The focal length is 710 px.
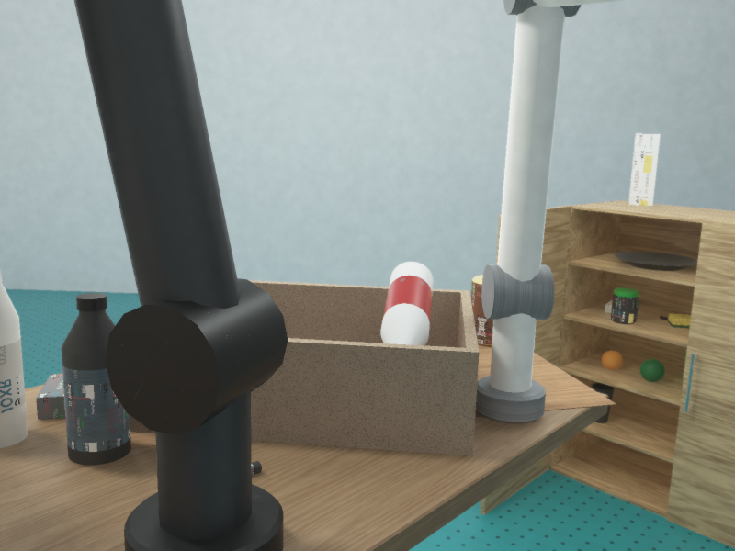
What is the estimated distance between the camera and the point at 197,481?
547mm

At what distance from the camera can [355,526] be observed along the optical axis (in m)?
0.644

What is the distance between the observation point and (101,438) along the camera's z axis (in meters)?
0.740

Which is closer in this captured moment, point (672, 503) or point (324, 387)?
point (324, 387)

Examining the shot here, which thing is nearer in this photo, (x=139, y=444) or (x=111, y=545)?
(x=111, y=545)

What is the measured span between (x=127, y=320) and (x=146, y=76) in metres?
0.174

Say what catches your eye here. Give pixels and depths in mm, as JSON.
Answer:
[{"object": "bottle", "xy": [408, 306], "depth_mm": 884}]

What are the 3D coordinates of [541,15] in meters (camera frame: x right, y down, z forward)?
(0.190, -0.284, 0.776)

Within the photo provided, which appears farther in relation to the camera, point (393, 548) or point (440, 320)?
point (440, 320)

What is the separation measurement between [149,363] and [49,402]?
1.349ft

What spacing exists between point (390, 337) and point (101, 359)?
32.6 cm

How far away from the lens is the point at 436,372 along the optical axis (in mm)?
772

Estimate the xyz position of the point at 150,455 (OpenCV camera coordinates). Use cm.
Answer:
(-23.5, 19.6, 77.0)

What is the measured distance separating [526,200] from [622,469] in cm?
174.2

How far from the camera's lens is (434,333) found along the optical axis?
3.477 ft

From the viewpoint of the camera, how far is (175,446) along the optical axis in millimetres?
544

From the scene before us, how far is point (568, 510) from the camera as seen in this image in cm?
205.0

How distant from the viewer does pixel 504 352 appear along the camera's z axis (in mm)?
878
